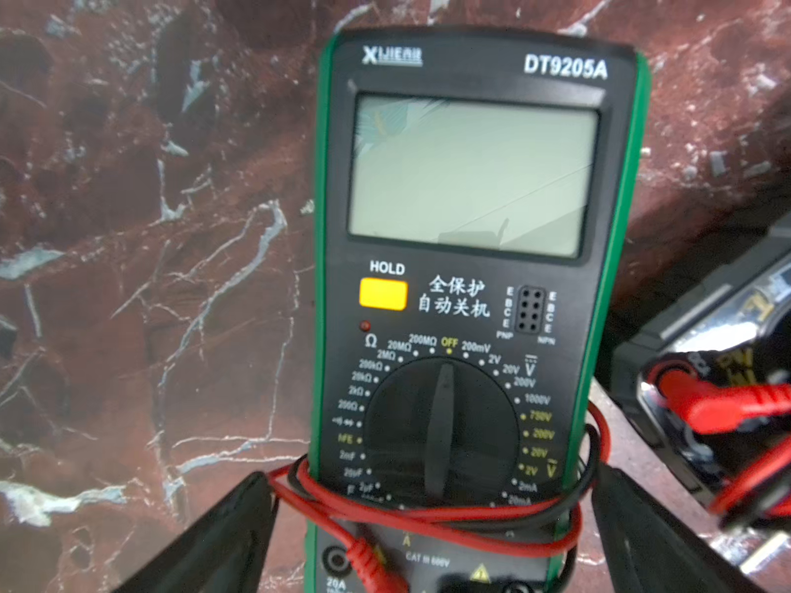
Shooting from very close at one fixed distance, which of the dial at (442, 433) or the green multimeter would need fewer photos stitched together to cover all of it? The dial
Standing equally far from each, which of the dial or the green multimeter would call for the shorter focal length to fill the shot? The green multimeter
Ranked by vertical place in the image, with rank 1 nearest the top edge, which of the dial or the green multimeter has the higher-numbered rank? The dial
